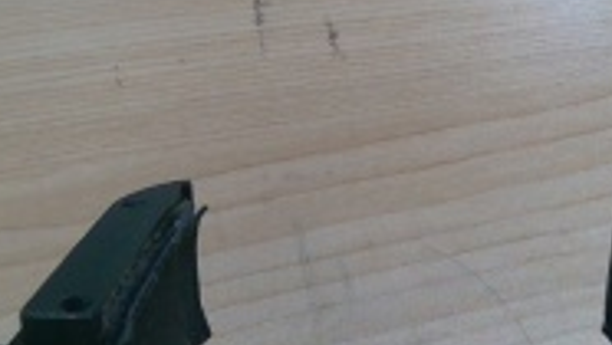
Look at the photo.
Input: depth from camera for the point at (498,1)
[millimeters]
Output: 222 millimeters
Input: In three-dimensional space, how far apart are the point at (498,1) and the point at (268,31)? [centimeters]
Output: 7.2 centimeters
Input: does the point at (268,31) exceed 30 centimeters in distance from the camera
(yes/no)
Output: no
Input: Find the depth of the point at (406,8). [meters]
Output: 0.222 meters
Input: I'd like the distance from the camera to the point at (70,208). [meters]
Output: 0.184 meters
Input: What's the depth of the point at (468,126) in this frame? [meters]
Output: 0.194 meters
